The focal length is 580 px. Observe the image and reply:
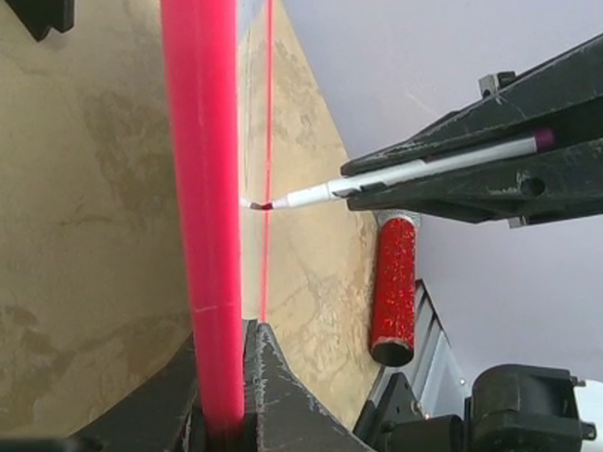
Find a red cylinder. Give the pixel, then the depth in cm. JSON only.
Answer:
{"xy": [392, 304], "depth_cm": 56.6}

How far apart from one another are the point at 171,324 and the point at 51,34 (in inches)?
6.58

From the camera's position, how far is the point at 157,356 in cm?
29.0

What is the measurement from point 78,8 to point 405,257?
1.347 feet

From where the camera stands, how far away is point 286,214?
0.483m

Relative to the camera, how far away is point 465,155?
251 millimetres

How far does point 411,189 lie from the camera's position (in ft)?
0.843

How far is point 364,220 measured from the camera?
2.109ft

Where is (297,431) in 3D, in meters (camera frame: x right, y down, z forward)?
(-0.001, 0.028, 0.078)

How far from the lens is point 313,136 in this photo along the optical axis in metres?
0.593

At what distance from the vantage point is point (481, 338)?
0.733 m

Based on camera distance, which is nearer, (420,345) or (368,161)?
(368,161)

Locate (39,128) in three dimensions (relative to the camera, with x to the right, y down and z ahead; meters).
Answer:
(-0.126, -0.047, 0.272)

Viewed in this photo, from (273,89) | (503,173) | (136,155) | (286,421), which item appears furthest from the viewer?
(273,89)

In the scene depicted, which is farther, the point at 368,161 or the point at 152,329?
the point at 152,329

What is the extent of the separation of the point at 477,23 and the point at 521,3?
4.5 cm

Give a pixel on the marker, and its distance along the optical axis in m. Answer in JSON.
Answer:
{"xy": [425, 171], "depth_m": 0.256}

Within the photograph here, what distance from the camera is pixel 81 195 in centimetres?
28.2

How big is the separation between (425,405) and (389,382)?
0.308ft
